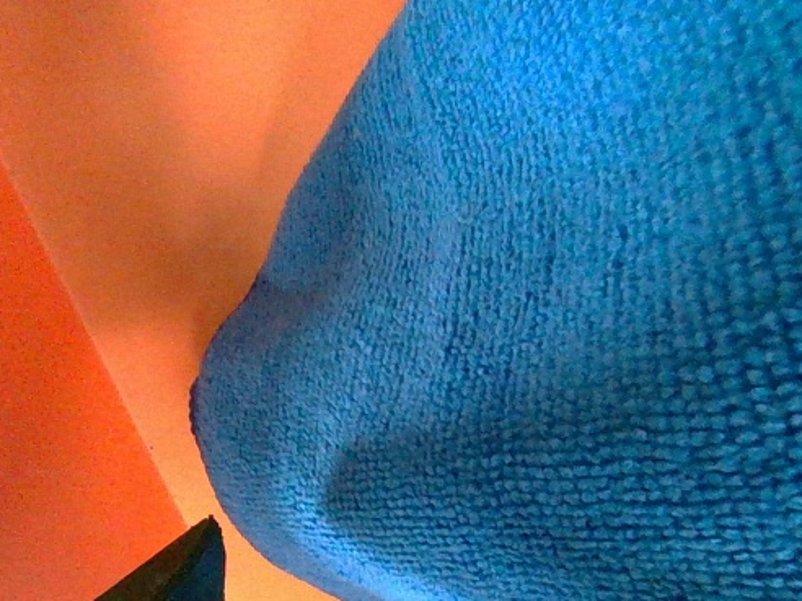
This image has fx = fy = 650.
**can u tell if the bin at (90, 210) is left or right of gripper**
left

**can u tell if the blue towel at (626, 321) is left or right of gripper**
right

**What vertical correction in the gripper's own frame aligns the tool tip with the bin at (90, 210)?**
up: 2.2 cm

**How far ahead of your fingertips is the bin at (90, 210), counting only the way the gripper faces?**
about 11.6 cm

